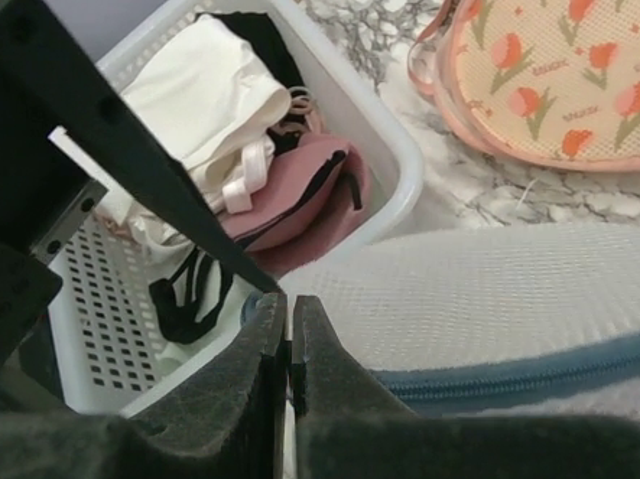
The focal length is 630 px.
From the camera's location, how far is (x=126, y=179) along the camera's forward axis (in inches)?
7.43

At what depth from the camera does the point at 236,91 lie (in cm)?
47.0

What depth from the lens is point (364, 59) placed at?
0.548 metres

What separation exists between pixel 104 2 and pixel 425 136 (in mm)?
501

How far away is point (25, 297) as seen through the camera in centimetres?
21.6

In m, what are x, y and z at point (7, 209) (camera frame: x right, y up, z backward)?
(-0.100, 0.010, -0.199)

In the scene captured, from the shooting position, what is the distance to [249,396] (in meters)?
0.085

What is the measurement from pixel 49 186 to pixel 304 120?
316 millimetres

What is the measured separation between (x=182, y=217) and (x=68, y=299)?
0.286 meters

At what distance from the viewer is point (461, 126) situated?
43.1 cm

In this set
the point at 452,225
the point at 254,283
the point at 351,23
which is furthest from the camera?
the point at 351,23

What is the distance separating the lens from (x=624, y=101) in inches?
14.98

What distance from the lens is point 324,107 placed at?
0.485m

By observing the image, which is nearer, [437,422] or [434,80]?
[437,422]

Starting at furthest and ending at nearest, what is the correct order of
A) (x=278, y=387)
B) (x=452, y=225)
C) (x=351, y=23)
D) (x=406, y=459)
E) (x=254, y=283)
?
1. (x=351, y=23)
2. (x=452, y=225)
3. (x=254, y=283)
4. (x=278, y=387)
5. (x=406, y=459)

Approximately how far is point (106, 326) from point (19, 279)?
0.819 ft

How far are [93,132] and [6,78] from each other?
28mm

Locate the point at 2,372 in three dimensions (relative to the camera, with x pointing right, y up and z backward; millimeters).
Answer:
(-105, -44, -207)

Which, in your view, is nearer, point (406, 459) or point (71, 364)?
point (406, 459)

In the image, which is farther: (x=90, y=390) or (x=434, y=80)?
(x=434, y=80)

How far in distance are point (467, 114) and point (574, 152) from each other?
78 mm

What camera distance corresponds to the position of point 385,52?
0.540 meters

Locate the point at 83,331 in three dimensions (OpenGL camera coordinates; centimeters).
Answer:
(-16.2, -6.3, -42.8)
